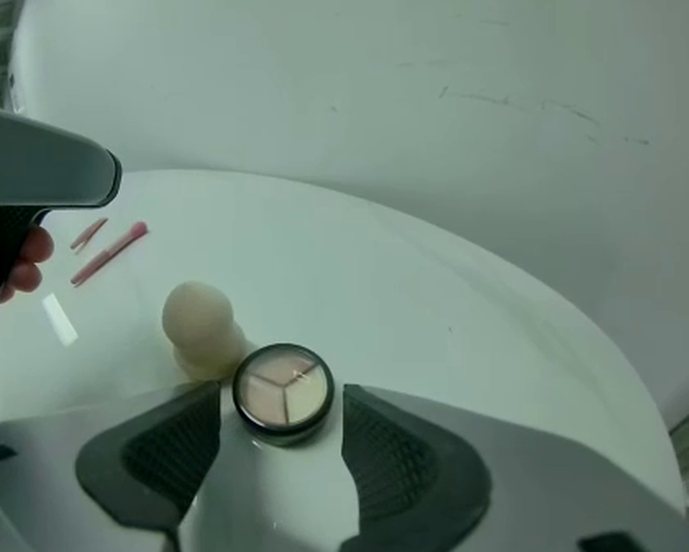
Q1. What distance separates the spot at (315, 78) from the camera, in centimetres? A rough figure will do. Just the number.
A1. 33

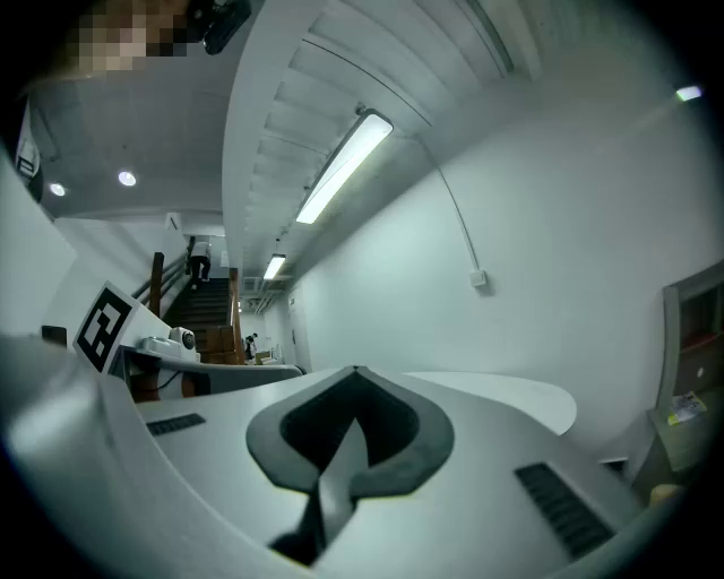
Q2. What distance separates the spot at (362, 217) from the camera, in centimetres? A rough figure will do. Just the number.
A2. 180

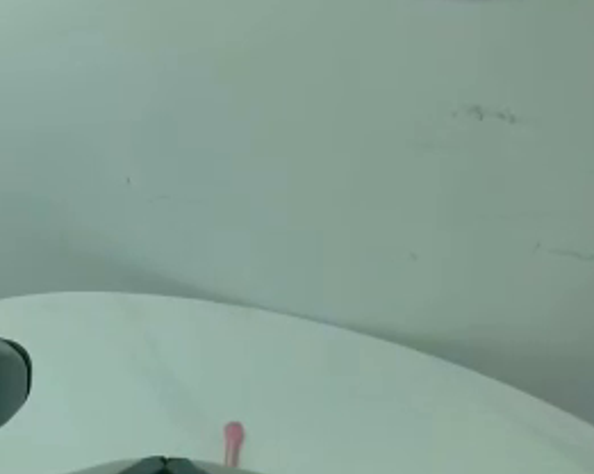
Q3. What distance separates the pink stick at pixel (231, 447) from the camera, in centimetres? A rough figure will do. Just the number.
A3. 28

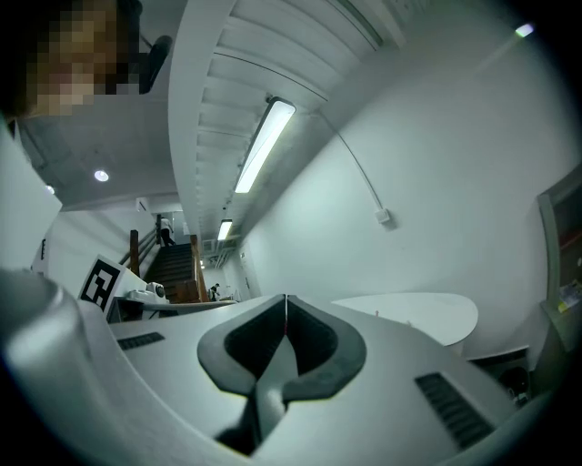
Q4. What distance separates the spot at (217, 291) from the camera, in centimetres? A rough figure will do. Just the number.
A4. 507

